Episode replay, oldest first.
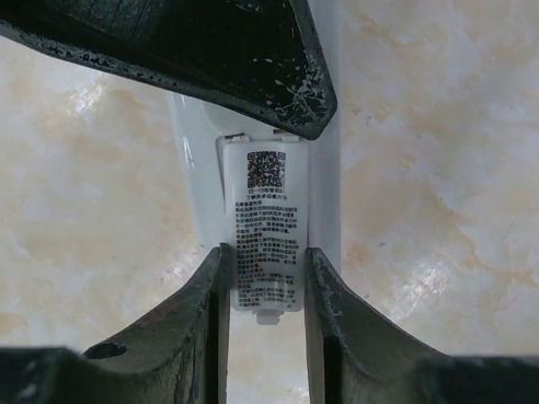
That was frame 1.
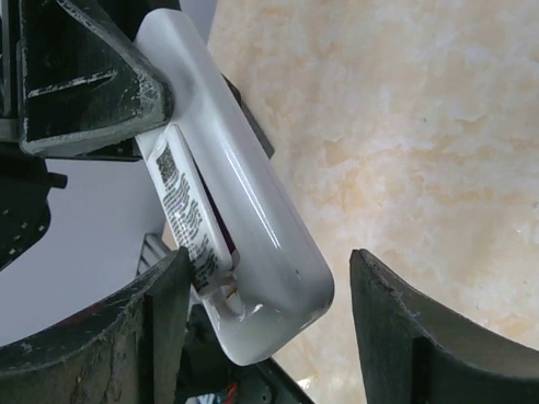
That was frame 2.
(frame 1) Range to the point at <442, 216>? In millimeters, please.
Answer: Looks like 251 mm.
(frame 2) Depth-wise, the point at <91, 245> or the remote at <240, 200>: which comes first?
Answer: The remote at <240, 200>, it seems.
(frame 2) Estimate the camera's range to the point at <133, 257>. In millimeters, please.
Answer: Approximately 833 mm.
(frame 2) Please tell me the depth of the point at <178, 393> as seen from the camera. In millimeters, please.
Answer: About 533 mm.
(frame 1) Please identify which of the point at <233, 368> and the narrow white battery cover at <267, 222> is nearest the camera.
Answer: Looks like the narrow white battery cover at <267, 222>.
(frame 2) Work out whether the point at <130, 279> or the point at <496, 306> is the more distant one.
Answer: The point at <130, 279>.
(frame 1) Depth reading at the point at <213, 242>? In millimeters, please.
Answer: I'd say 152 mm.
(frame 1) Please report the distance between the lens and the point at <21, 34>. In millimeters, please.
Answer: Roughly 87 mm from the viewpoint.
